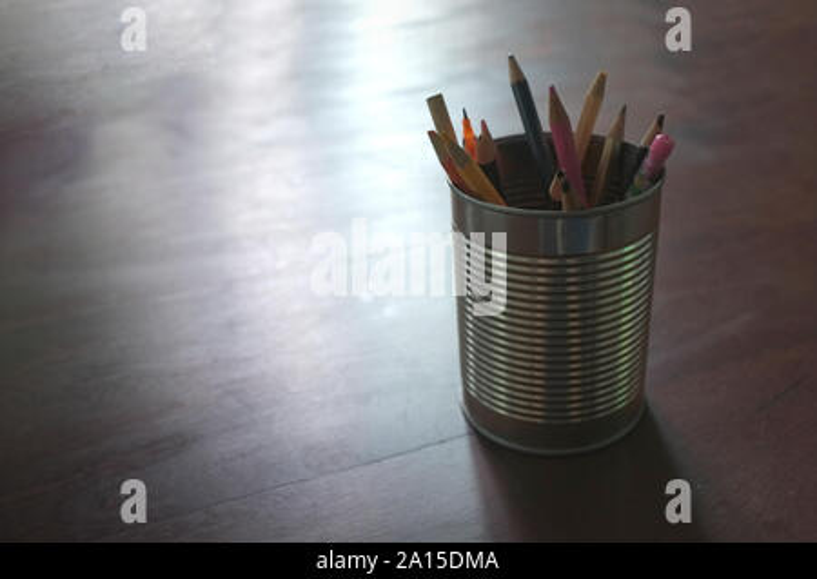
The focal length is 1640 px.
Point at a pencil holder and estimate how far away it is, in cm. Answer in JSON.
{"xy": [556, 309], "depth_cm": 57.9}
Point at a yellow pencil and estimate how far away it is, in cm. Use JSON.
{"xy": [609, 157], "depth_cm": 58.9}
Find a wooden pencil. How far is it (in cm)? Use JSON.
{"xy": [531, 120], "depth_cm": 58.3}
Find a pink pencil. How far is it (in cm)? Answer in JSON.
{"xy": [565, 146], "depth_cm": 57.7}
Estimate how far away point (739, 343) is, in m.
0.66
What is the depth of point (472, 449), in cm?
61.4
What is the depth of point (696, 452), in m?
0.61
